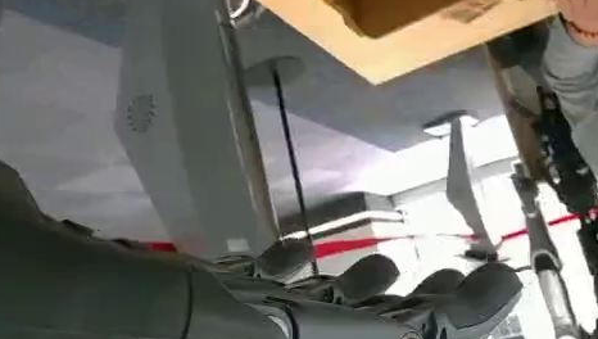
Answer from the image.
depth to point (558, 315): 73 inches
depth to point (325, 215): 222 inches
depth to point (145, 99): 52 inches
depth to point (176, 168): 49 inches
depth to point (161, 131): 50 inches
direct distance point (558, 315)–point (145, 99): 60 inches
